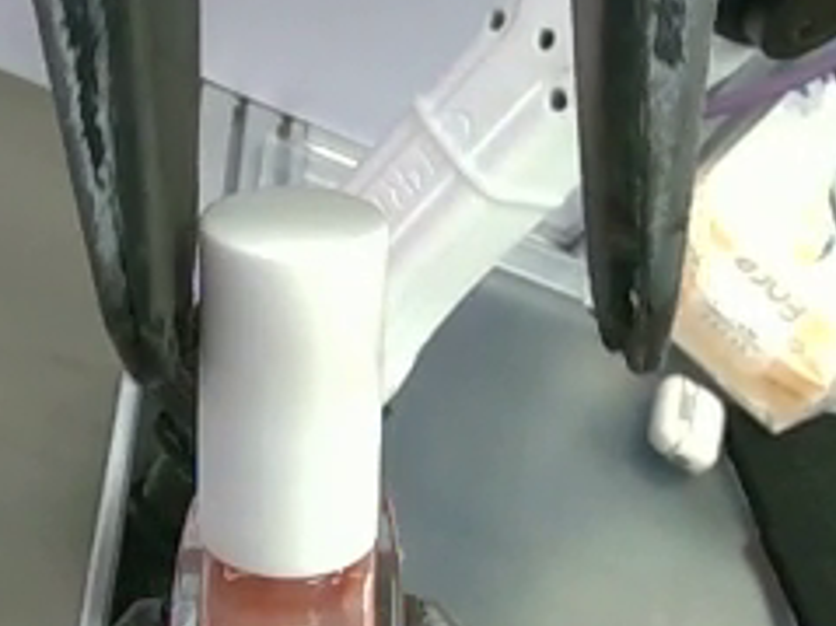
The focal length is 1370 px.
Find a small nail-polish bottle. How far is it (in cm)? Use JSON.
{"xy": [288, 578], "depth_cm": 11.8}
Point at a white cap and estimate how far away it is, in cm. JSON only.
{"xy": [288, 260], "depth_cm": 10.6}
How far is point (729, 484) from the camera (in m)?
0.849
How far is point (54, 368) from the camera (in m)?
0.668
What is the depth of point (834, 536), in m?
0.839
